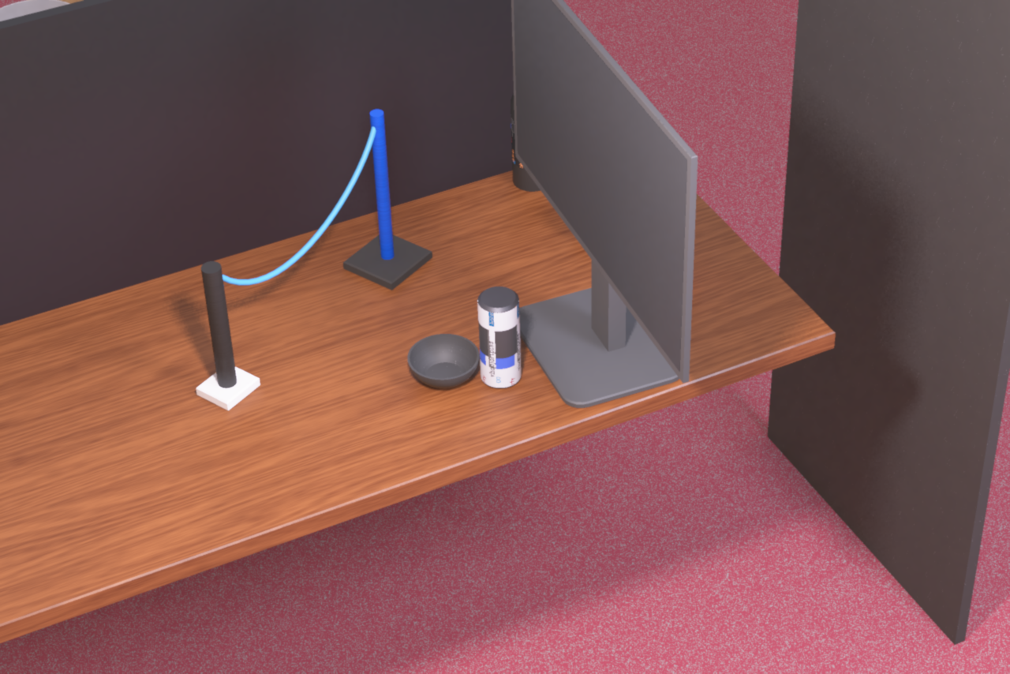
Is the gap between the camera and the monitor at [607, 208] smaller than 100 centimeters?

no

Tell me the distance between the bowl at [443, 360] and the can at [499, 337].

approximately 13 centimeters

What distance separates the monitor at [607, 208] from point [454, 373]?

approximately 32 centimeters

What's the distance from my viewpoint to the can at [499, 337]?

approximately 268 centimeters

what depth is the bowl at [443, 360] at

approximately 278 centimeters

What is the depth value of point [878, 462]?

approximately 342 centimeters

